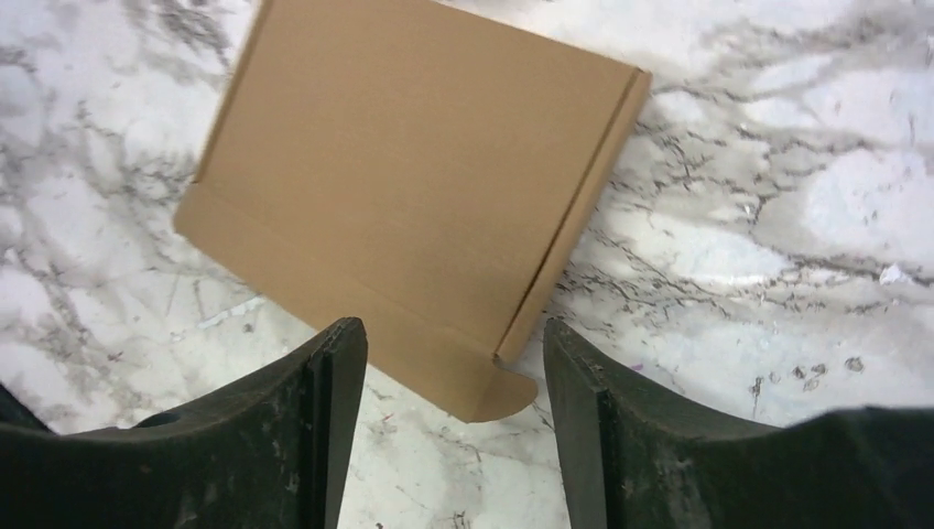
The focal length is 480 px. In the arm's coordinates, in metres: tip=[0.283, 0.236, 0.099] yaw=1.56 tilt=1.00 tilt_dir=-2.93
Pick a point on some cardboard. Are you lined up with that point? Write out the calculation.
Cardboard: pixel (420, 132)
Going straight down, the gripper lands at: (501, 323)
Error right in the image ≈ -0.036 m
Error up in the image ≈ 0.087 m
Image right, in the arm's axes = (cos(yaw), sin(yaw)) = (cos(1.56), sin(1.56)) = (0.011, 1.000)
Image up, in the arm's axes = (-sin(yaw), cos(yaw)) = (-1.000, 0.011)
Move = error right × image right + error up × image up = -0.036 × (0.011, 1.000) + 0.087 × (-1.000, 0.011) = (-0.087, -0.035) m
Target = tip + move = (0.283, 0.236) + (-0.087, -0.035) = (0.196, 0.201) m
Distance to move = √((-0.087)² + (-0.035)²) = 0.094 m
Lined up (within 0.02 m)? 0.094 ≥ 0.02, so no
